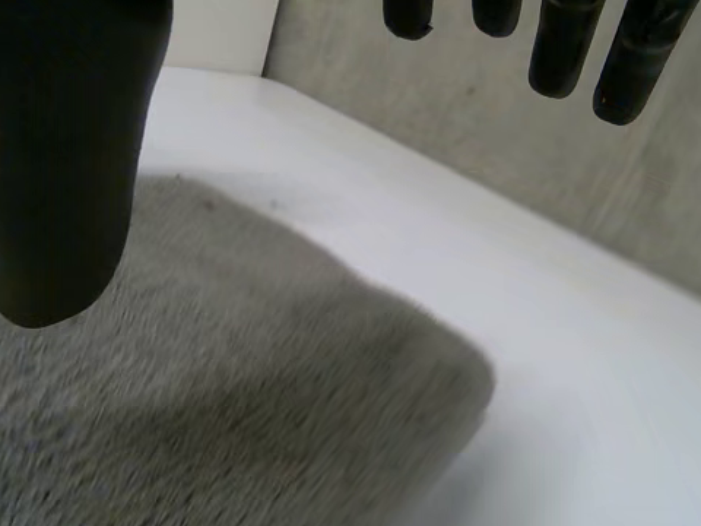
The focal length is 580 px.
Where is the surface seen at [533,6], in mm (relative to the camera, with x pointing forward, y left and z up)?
(632, -209, 293)

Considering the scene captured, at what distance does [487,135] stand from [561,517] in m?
0.506

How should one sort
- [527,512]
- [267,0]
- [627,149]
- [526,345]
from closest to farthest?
1. [527,512]
2. [526,345]
3. [627,149]
4. [267,0]

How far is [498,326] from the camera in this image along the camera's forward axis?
430 mm

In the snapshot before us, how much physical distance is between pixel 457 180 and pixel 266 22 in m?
0.405

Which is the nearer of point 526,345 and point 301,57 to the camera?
point 526,345

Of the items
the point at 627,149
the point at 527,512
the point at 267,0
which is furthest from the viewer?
the point at 267,0

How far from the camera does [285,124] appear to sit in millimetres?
714

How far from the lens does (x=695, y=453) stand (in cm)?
35.7

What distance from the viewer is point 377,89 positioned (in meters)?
0.794

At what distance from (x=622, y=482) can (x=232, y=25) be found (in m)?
0.767

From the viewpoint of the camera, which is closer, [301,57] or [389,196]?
[389,196]

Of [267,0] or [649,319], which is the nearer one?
[649,319]

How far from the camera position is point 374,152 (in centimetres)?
71.6

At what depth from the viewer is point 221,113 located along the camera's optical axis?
0.682m

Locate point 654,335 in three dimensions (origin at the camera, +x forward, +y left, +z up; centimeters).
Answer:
(48.0, -26.1, -6.2)

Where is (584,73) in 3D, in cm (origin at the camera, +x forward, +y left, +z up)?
(61.0, -25.8, 20.9)

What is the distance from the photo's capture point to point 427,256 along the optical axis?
20.02 inches

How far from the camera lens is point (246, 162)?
0.580m

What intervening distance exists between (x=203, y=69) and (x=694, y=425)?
2.444ft

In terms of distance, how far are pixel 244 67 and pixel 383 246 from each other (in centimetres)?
50.9

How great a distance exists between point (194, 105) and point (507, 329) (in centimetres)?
45.3

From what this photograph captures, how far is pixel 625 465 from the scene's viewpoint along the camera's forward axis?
0.329 meters
